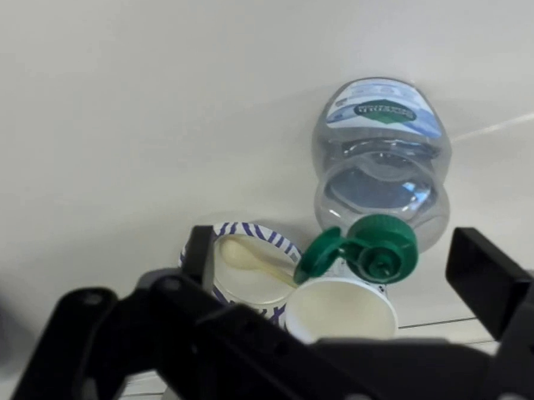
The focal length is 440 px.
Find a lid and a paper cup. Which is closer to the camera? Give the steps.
Lid: pixel (376, 249), depth: about 17.0 cm
Paper cup: pixel (338, 307), depth: about 33.9 cm
Compare the depths: 17.0 < 33.9
Answer: lid
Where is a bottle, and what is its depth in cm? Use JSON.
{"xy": [380, 140], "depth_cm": 22.9}
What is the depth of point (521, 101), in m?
0.339
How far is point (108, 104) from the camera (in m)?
0.424
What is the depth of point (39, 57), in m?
0.417
